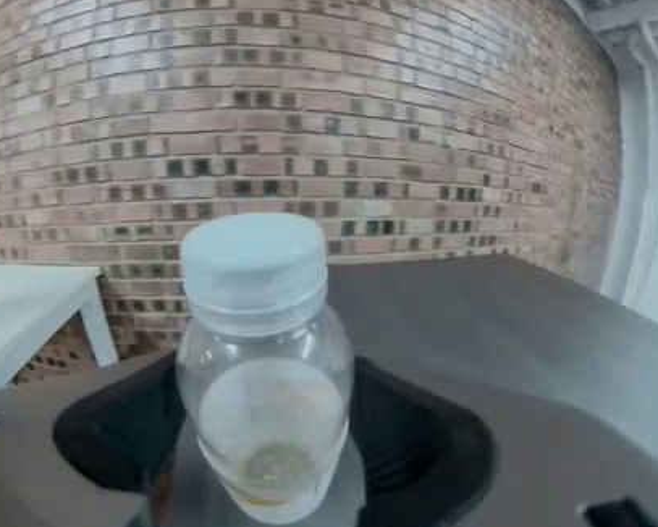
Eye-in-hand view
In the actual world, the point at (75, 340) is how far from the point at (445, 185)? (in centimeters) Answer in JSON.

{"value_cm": 144.5}

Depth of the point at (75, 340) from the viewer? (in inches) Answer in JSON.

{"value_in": 22.5}

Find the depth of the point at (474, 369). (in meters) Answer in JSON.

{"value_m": 0.378}

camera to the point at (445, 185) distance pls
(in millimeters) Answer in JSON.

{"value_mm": 813}

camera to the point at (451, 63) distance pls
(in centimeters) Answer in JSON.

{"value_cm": 67.5}

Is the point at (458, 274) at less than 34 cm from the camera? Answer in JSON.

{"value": false}

